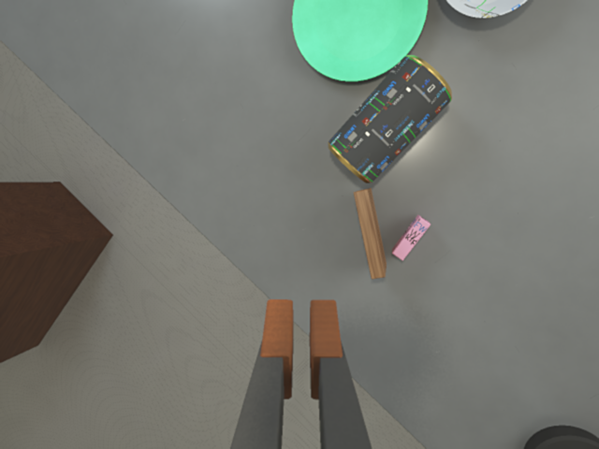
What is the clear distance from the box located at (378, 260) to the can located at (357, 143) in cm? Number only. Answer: 0.6
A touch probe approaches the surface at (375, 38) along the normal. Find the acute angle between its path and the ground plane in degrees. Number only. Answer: 90
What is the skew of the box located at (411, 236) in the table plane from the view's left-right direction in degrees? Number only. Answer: 56
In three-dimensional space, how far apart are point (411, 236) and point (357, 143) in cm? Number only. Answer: 11.9
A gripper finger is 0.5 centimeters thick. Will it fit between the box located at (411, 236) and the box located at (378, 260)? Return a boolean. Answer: true
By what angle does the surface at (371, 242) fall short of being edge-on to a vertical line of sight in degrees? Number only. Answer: 90
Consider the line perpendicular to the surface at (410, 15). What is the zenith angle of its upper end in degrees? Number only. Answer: 28
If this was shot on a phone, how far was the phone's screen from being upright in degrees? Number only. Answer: 73
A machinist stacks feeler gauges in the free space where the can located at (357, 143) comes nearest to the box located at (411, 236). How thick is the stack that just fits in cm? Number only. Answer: 6.3
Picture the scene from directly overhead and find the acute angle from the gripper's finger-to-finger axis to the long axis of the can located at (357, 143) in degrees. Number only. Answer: 47
